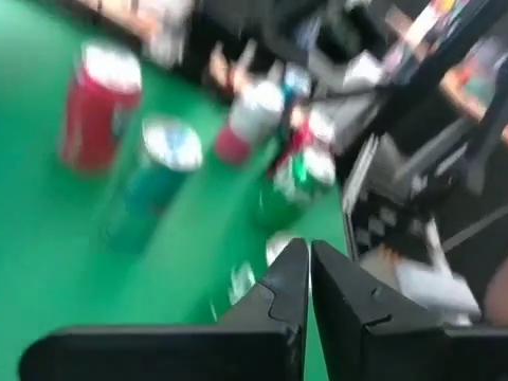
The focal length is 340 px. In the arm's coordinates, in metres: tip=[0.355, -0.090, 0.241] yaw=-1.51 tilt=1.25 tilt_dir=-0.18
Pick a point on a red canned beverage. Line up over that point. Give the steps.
Red canned beverage: at (104, 93)
Spot straight below the gripper: below the image
Error right in the image ≈ -0.108 m
Error up in the image ≈ 0.230 m
Image right, in the arm's axes = (cos(yaw), sin(yaw)) = (cos(-1.51), sin(-1.51)) = (0.061, -0.998)
Image up, in the arm's axes = (-sin(yaw), cos(yaw)) = (0.998, 0.061)
Move = error right × image right + error up × image up = -0.108 × (0.061, -0.998) + 0.230 × (0.998, 0.061) = (0.223, 0.122) m
Target = tip + move = (0.355, -0.090) + (0.223, 0.122) = (0.578, 0.032) m
Length of the move = √(0.223² + 0.122²) = 0.254 m
Lined up before moving (within 0.02 m)? 0.254 ≥ 0.02, so no
